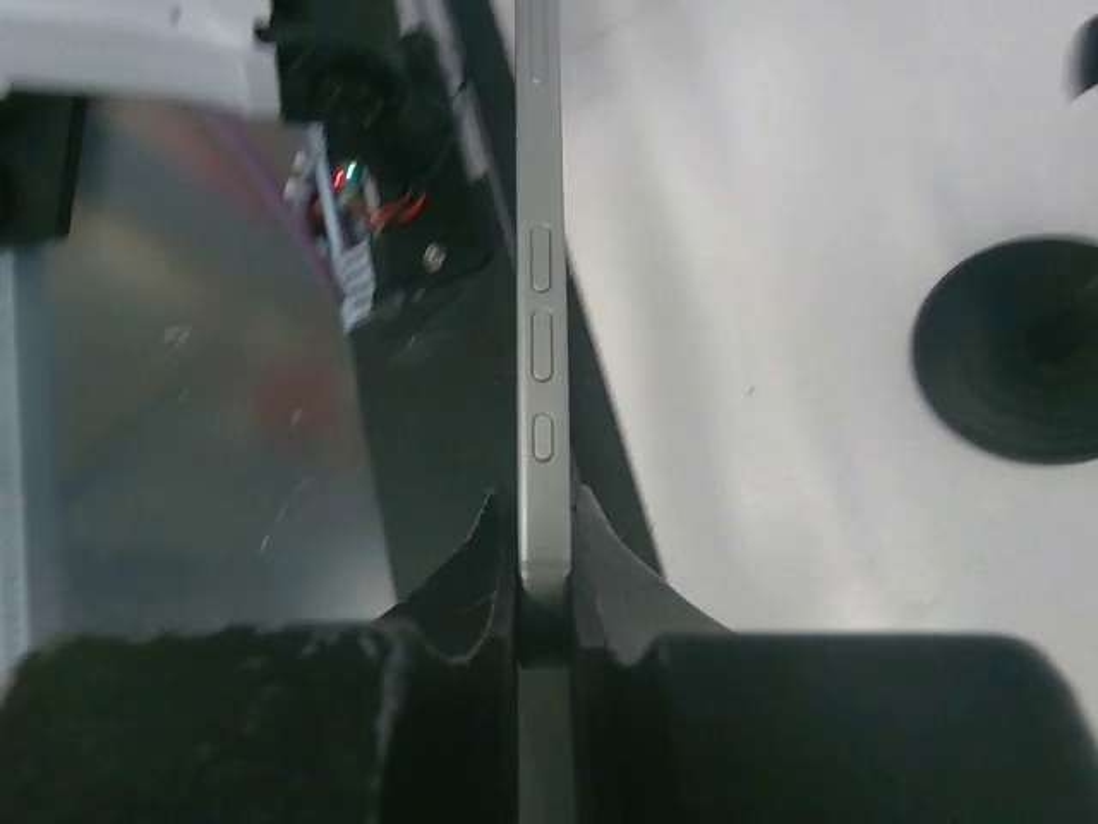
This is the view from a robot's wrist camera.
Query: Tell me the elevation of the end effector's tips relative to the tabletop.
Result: 9.1 in.
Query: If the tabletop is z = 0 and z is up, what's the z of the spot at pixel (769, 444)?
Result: 0.0 in.
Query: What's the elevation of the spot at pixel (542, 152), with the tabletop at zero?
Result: 10.7 in.
